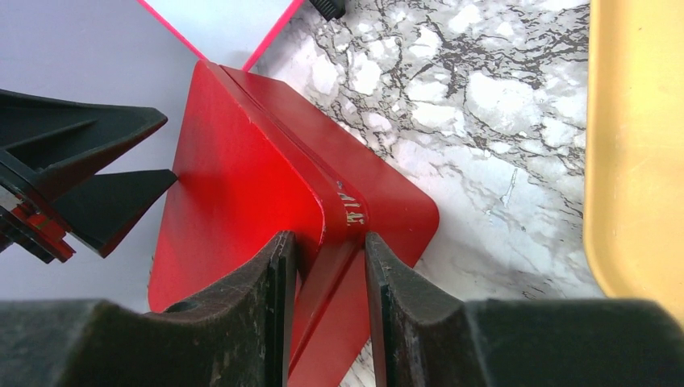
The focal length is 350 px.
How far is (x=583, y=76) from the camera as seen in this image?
13.7cm

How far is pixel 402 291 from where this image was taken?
0.082 m

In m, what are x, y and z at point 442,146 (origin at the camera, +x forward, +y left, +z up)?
(0.182, -0.051, 0.026)

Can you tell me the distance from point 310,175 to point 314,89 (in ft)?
0.451

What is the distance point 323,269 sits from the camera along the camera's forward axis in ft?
0.444

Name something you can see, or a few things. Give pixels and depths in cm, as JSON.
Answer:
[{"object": "red lid", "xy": [235, 177], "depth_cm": 19.2}]

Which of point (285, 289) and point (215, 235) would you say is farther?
point (215, 235)

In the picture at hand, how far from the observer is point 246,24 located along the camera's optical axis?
262mm

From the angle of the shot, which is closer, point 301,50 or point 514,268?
point 514,268

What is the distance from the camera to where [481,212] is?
0.545 feet

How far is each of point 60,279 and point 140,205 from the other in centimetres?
36.3

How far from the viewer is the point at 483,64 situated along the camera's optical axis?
16.7cm

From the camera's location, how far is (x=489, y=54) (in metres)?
0.165

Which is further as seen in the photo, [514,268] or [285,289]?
[514,268]

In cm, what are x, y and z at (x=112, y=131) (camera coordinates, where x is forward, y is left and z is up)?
(20.1, 13.4, 3.7)

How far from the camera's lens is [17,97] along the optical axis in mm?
181

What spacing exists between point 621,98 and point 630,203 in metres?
0.038

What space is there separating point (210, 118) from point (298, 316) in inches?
5.70
